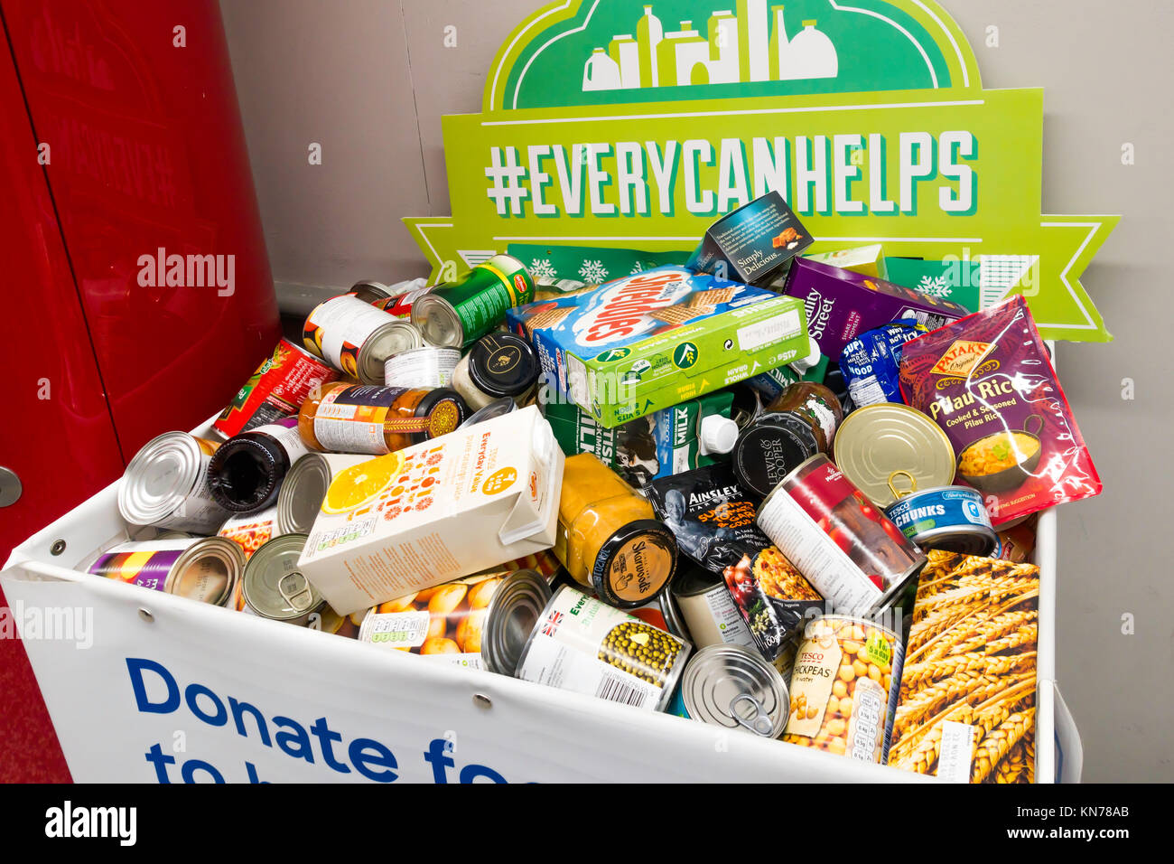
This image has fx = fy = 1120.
Input: Could you tell me whether the everyday value juice carton would fit into a gap 10 centimetres wide?
Options: No | Yes
Output: Yes
Input: Give the true size of the tin can at (x=458, y=617) along its longest axis.
Options: 11 centimetres | 6 centimetres
Output: 11 centimetres
Input: From the camera's point of view, is the everyday value juice carton or the purple chocolate box at (x=858, y=305) farther away?
Options: the everyday value juice carton | the purple chocolate box
Output: the purple chocolate box
